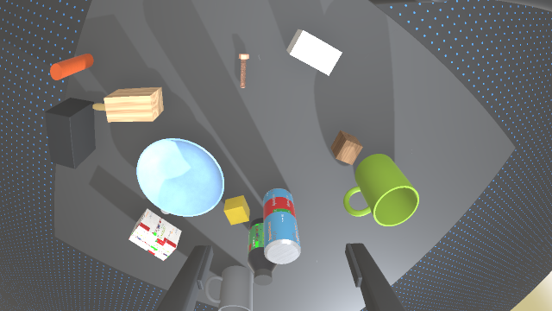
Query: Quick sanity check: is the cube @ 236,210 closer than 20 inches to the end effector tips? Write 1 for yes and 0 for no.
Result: 1
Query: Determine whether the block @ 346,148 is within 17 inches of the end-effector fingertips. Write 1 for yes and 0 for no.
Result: 1
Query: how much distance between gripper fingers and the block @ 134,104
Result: Estimated at 12.7 inches.
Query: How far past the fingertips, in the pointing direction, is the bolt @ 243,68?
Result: Approximately 11.5 inches.
